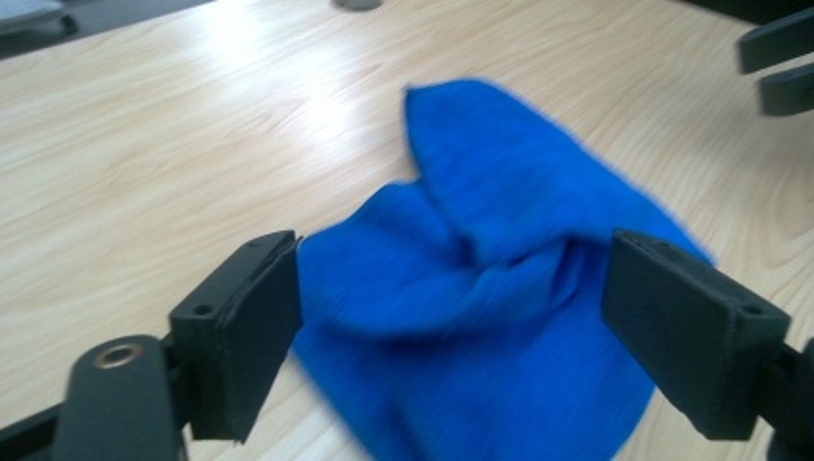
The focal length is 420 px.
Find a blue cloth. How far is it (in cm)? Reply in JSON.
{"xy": [467, 362], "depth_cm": 16.2}
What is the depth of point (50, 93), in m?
0.284
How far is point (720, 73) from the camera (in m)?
0.337
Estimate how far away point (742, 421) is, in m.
0.066
